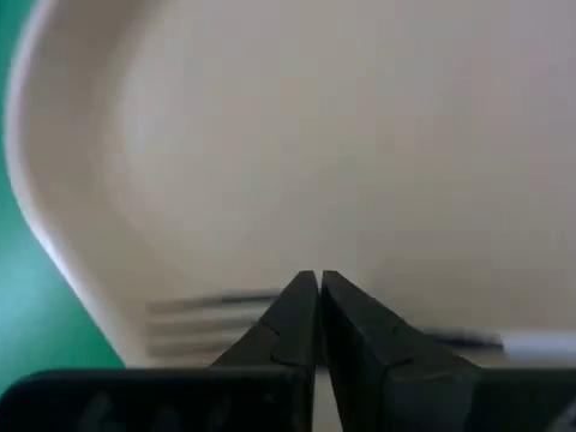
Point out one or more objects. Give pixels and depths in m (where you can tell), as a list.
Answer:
- tines [196,315]: 0.135 m
- handle [568,346]

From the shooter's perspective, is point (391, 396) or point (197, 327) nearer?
point (391, 396)

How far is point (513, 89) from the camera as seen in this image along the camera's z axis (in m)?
0.11

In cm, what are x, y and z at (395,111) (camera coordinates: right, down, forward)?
(3.4, -3.3, 12.4)

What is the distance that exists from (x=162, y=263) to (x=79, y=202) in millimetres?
41

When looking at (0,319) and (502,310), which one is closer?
(502,310)

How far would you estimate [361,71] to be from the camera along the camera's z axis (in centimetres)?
12.8

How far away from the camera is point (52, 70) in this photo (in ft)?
0.50

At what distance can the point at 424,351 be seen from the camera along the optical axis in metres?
0.06

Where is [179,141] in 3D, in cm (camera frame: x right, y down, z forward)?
(-4.1, -2.8, 14.7)

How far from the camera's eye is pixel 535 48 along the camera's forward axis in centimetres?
11.1

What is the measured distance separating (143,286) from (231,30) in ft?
0.33

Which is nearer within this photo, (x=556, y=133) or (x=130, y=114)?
(x=556, y=133)

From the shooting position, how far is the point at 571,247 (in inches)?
4.18

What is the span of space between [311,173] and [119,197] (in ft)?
0.25

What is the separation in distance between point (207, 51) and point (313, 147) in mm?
58

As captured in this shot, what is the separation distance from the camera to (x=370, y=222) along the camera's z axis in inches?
4.88

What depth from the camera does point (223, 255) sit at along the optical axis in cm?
13.7
